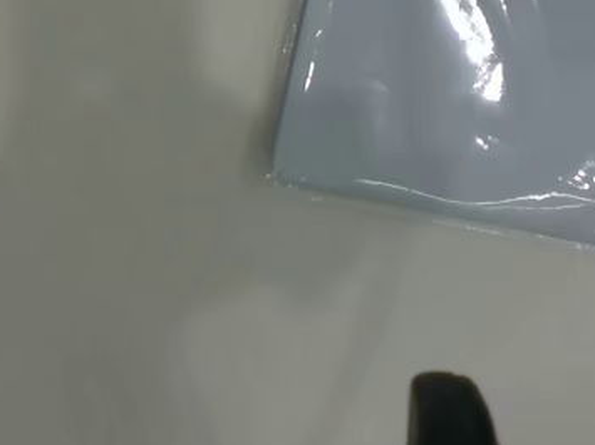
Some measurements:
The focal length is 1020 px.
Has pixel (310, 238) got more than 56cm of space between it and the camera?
No
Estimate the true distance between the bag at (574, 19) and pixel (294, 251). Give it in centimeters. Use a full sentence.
A string stretched from the bag at (574, 19) to pixel (294, 251) would measure 11.4cm.
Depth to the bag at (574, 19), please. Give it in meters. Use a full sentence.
The z-distance from the camera to the bag at (574, 19) is 0.323m.
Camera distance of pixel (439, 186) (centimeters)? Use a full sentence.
Pixel (439, 186) is at a depth of 32.7cm.
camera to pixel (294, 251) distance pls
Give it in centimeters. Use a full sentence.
Along the camera's viewing axis, pixel (294, 251) is 32.2cm out.
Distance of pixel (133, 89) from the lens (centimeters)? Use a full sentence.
In this image, the depth of pixel (133, 89) is roughly 30.2cm.
